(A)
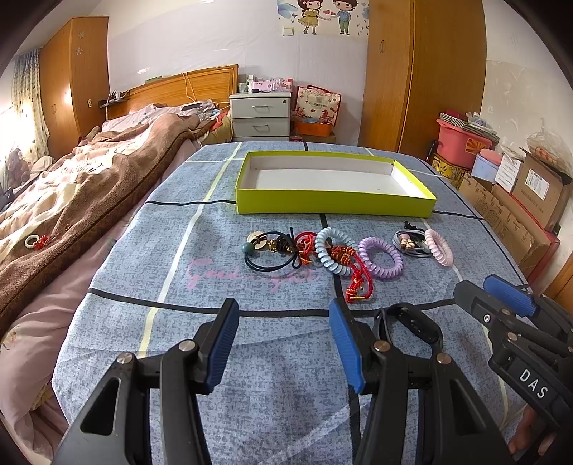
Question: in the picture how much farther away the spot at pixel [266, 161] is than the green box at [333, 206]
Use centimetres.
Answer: 10.3 cm.

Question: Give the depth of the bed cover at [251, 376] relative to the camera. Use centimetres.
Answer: 12.8 cm.

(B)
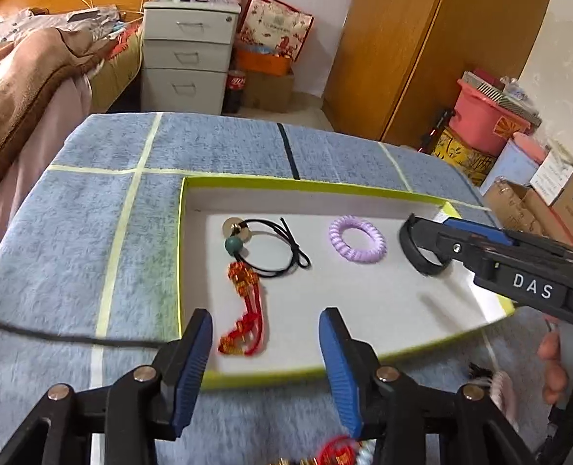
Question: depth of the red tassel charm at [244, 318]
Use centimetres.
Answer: 17.6 cm.

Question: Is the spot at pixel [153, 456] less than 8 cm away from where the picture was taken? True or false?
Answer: True.

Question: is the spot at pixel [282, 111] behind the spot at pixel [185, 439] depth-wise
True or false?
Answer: True.

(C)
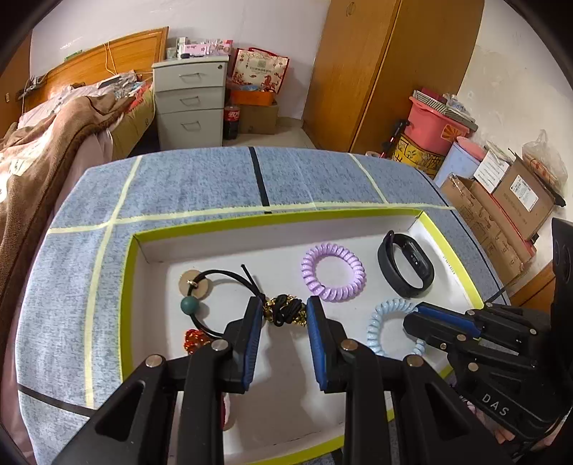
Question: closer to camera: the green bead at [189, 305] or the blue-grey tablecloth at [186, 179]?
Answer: The green bead.

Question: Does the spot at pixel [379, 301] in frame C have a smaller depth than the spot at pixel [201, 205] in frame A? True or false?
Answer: True.

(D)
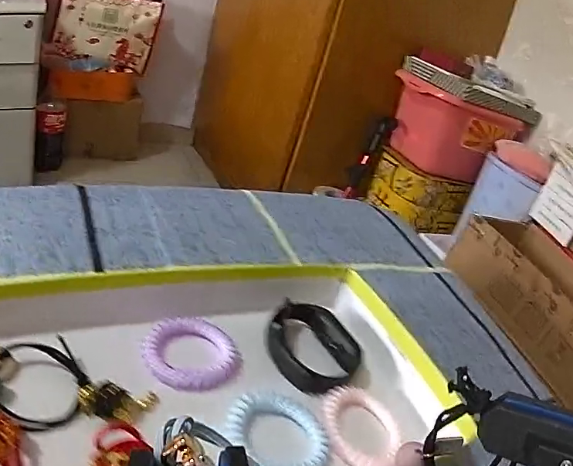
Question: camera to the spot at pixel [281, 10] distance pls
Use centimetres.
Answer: 119.7 cm.

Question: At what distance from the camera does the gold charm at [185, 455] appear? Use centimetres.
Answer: 11.3 cm.

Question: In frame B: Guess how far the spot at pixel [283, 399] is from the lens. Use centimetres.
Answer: 15.4 cm.

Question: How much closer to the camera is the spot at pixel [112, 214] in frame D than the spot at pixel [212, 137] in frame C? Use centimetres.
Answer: 76.8 cm.

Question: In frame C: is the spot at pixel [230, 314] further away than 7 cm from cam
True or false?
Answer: True.

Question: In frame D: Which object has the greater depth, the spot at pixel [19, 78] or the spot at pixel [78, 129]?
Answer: The spot at pixel [78, 129].

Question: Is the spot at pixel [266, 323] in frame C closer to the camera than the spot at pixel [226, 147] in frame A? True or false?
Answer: True.

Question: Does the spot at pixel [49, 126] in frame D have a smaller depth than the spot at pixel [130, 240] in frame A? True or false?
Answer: False.

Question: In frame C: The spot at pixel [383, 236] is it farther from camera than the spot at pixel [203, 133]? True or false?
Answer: False.

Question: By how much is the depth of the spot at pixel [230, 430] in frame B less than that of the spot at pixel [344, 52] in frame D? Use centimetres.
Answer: 93.7 cm.

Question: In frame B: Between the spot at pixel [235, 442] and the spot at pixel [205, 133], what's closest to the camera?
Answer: The spot at pixel [235, 442].

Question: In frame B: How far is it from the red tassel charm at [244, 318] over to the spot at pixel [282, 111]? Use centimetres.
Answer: 159.5 cm.

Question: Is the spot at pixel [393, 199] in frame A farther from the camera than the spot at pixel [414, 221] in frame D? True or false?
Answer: False.

